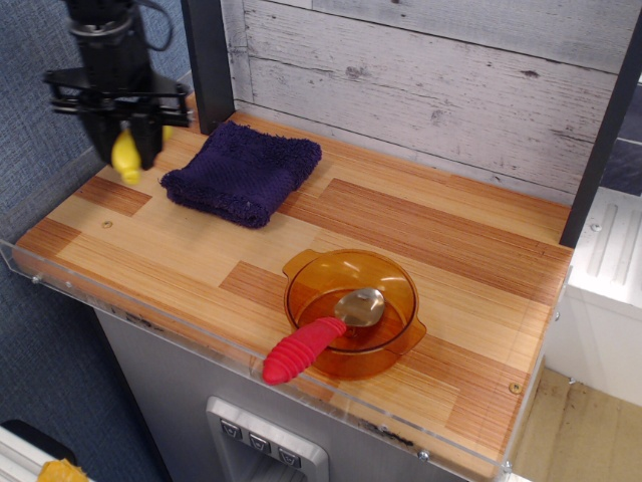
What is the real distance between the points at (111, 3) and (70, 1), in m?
0.024
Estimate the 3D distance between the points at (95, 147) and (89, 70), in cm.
6.2
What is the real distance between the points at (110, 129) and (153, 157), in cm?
3.9
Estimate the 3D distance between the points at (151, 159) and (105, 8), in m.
0.111
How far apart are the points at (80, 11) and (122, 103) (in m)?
0.074
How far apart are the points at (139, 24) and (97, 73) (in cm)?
4.5
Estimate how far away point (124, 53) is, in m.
0.396
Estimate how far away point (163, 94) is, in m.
0.411
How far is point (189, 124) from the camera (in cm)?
43.0
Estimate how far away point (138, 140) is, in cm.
43.3
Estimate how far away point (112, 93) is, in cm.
40.9
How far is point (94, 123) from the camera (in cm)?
42.7
